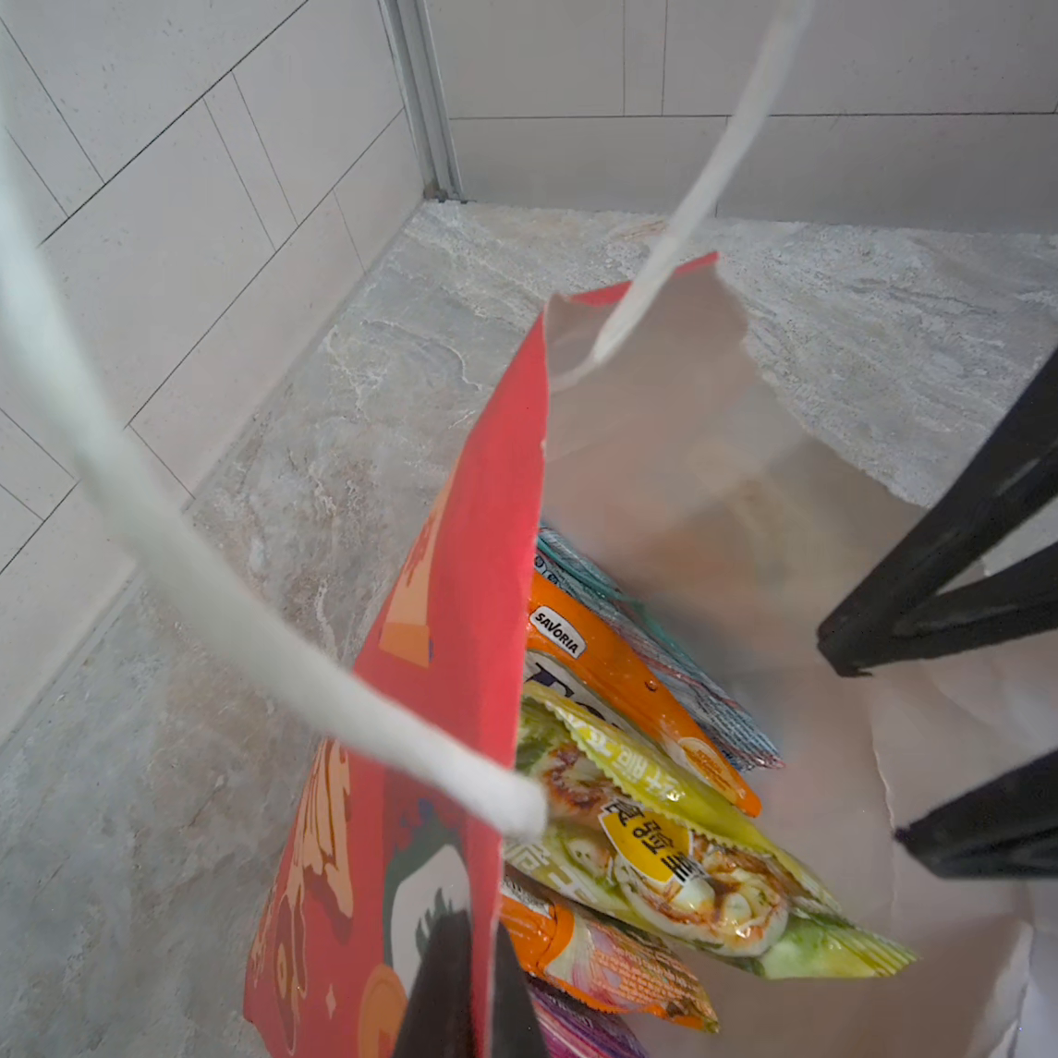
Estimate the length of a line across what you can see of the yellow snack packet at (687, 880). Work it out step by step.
Physical size ≈ 5.3 cm
Edge pixels: (659, 934), (729, 802)
Size in pixels = √((729 - 659)² + (934 - 802)²) = 149 px
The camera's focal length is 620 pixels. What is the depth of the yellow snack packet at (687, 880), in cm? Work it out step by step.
Distance = focal length × physical size / size in pixels = 620 × 5.3 / 149 = 22.1 cm
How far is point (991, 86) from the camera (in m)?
0.495
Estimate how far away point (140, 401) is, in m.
0.520
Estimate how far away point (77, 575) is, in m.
0.515
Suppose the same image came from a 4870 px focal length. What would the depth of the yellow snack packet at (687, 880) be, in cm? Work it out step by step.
Distance = focal length × physical size / size in pixels = 4870 × 5.3 / 149 = 173.2 cm
